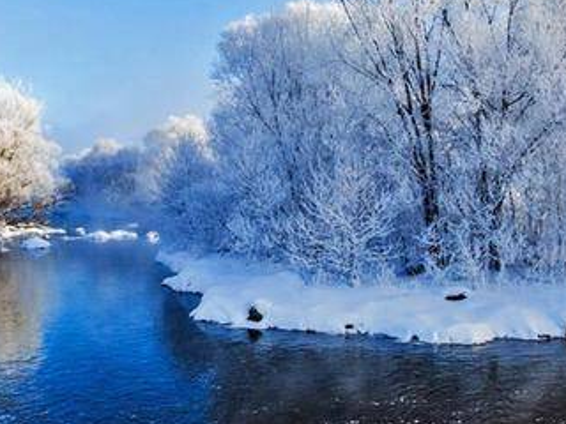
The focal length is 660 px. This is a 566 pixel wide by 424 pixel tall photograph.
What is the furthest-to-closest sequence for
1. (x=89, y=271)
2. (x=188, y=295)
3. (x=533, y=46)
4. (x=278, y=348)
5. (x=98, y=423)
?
(x=89, y=271) → (x=188, y=295) → (x=533, y=46) → (x=278, y=348) → (x=98, y=423)

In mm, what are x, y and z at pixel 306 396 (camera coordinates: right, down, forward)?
(461, 4016, 14928)

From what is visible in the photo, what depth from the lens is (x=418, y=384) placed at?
52.0ft

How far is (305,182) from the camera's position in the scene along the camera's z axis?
29671 millimetres

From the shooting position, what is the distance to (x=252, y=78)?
3357cm

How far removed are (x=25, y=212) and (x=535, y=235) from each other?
60632mm

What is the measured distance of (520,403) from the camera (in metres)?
14.6

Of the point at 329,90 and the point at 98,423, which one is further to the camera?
the point at 329,90

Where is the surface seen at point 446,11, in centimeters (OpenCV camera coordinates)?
(599, -749, 2499)

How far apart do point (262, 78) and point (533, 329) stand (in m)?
18.3

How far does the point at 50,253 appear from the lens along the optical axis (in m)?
44.3

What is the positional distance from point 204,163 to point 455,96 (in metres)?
19.3

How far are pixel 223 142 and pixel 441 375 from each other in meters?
23.6

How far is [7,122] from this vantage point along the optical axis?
199 feet

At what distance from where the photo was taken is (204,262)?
3511cm

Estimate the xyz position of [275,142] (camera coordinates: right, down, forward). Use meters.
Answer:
(-0.44, -3.45, 32.23)

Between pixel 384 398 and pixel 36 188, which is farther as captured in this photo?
pixel 36 188

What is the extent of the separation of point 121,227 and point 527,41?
2343 inches

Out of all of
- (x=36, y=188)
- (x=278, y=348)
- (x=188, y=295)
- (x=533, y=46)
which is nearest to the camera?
(x=278, y=348)

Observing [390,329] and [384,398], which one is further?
[390,329]

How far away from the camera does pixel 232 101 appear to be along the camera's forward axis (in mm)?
35492

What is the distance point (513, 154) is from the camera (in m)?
24.1

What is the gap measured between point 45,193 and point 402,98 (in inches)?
2083
